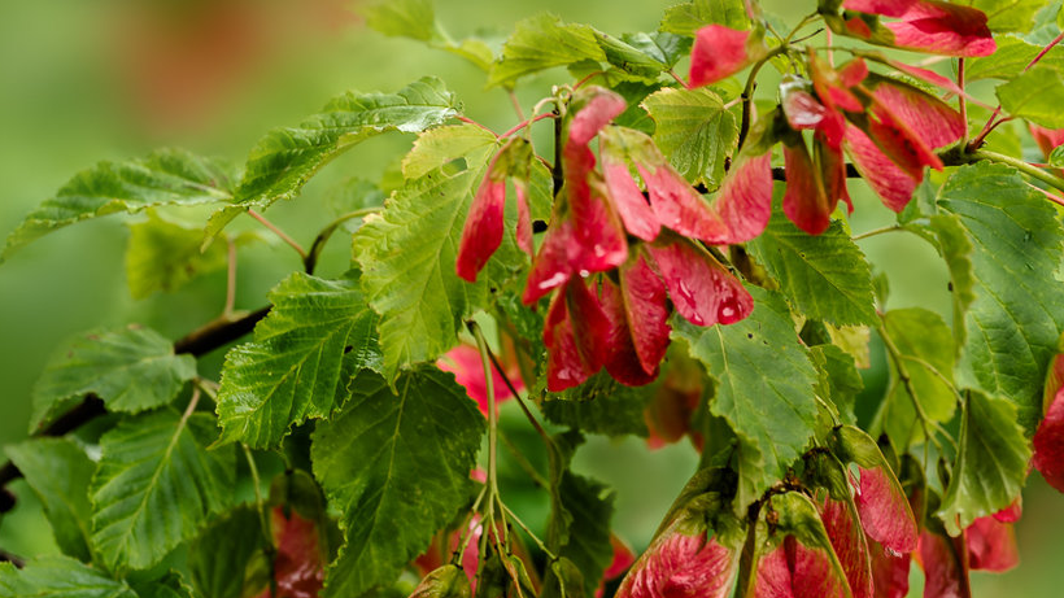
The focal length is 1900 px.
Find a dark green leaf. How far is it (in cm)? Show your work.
Position in the image: (1010, 283)
Opposite edges: (1001, 169), (1025, 427)
Apparent span = √((1025 − 1001)² + (427 − 169)²) = 259 px
True span ≈ 4.3 cm
Depth = focal length × true span / apparent span = 1900 × 4.3 / 259 = 31.5 cm
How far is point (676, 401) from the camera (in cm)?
40.0
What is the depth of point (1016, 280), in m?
0.317
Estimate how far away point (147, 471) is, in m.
0.374
